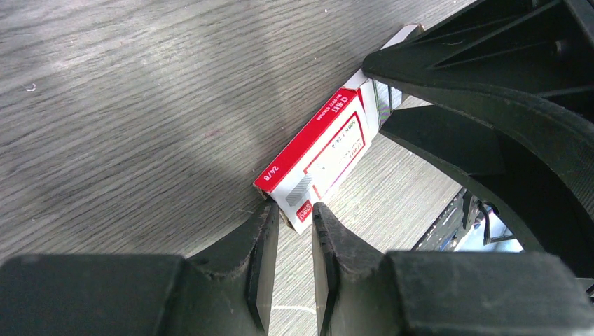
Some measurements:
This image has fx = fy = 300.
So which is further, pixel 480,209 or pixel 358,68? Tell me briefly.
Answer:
In this photo, of pixel 480,209 and pixel 358,68, the more distant one is pixel 480,209.
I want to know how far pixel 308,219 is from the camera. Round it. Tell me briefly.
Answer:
Along the camera's viewing axis, pixel 308,219 is 16 cm out.
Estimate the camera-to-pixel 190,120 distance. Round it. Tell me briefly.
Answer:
Pixel 190,120 is at a depth of 11 cm.
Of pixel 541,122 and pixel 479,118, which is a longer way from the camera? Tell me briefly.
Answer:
Given pixel 541,122 and pixel 479,118, the farther one from the lens is pixel 479,118.
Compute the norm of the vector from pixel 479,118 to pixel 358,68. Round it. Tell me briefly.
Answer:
The segment joining pixel 479,118 and pixel 358,68 has a length of 7 cm.
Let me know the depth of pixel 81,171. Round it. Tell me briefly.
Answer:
The distance between the lens and pixel 81,171 is 9 cm.
